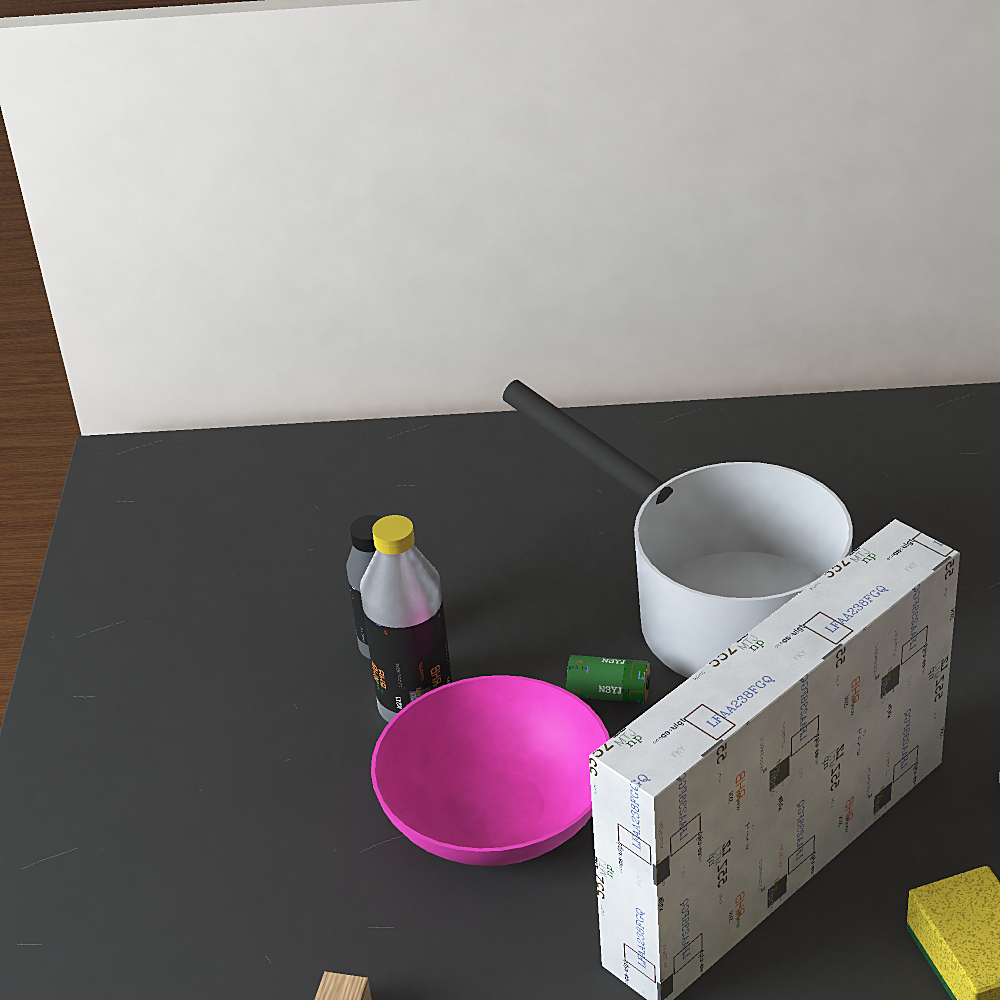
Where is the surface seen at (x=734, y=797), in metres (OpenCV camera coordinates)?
(0.151, 0.191, 1.334)

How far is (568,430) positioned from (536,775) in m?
0.31

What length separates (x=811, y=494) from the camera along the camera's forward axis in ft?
5.49

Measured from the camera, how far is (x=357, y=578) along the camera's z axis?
1.62 m

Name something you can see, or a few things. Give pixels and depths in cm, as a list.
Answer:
- box (771, 760): 134.9 cm
- pot (711, 540): 173.4 cm

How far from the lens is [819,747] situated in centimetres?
139.0

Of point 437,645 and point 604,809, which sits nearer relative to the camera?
point 604,809

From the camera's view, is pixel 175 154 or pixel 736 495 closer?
pixel 736 495

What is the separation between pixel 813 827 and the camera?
143.6 cm

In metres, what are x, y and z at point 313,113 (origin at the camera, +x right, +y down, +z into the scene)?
(-0.161, -0.334, 1.793)

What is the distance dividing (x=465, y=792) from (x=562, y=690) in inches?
4.14

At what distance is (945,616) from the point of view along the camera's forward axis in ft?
4.73

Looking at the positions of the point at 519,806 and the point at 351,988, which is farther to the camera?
the point at 519,806

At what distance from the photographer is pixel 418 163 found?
1824 millimetres

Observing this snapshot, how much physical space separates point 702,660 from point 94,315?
0.68 m

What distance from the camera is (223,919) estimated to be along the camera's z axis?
4.847ft

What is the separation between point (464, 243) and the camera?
1.88 metres

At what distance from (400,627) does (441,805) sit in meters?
0.14
